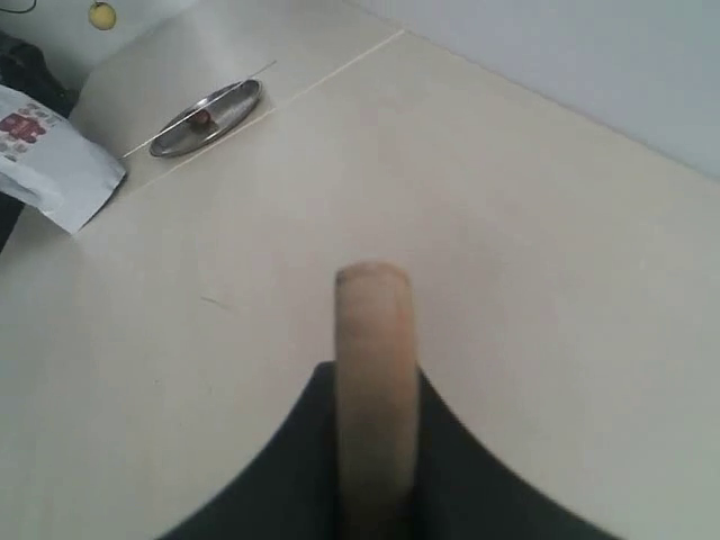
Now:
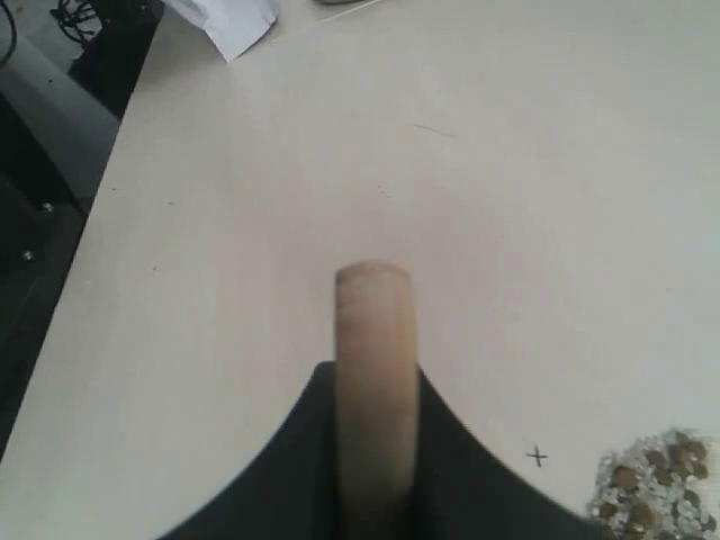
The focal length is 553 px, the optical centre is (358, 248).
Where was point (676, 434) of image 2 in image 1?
out of view
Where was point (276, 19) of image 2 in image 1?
[122, 180]
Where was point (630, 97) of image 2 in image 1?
[381, 246]
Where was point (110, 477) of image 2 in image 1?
out of view
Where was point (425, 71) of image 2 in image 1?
[229, 229]
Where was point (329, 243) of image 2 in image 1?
[97, 460]
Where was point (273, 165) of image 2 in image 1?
[77, 361]
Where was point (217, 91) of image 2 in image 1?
[55, 271]
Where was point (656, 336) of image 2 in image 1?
out of view
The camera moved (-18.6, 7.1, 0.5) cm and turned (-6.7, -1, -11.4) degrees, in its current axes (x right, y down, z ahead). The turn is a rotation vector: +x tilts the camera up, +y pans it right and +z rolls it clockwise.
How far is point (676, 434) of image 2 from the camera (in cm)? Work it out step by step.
In image 1: out of view, so can't triangulate
Estimated depth ≈ 25.3 cm
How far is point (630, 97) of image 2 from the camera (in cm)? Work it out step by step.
In image 1: (381, 246)
Lens distortion: small
Without the rotation = (381, 246) rotated by (6.7, 1, 11.4) degrees = (397, 187)
Disparity in x = 397 - 630 = -233 px
Pixels from centre = 397 - 358 = 39 px
Depth = (focal length * move right - pixels from centre * move ahead) / disparity = (553 * (-18.6) - 39 * 0.5) / (-233) = (-10285.8 - 19.5) / (-233) = -10305.3 / (-233) = 44.2 cm
